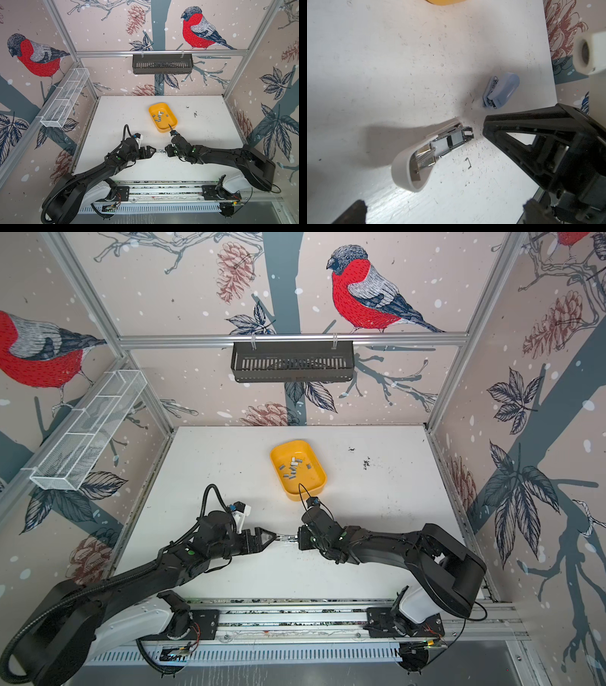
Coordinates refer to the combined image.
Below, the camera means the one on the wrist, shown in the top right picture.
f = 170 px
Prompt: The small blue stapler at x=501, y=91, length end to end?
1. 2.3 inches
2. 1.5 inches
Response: 1

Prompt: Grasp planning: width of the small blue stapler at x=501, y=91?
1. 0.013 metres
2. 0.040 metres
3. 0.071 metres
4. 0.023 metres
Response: 2

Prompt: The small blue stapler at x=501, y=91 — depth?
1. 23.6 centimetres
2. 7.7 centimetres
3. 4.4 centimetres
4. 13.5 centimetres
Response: 1

